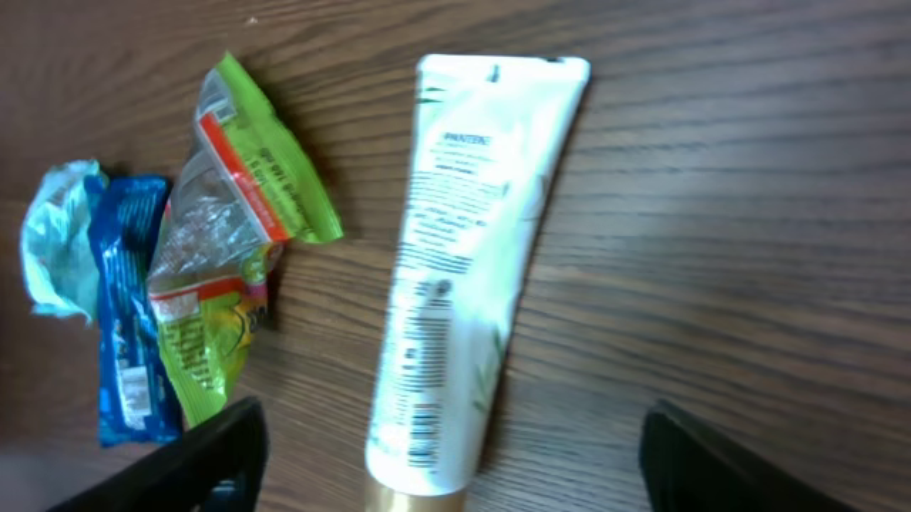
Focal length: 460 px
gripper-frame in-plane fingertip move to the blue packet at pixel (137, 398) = left: 22.0 cm, down: 15.3 cm
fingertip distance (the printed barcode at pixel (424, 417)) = 9.5 cm
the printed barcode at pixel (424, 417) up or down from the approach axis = down
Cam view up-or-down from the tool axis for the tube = up
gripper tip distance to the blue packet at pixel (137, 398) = 32.0 cm
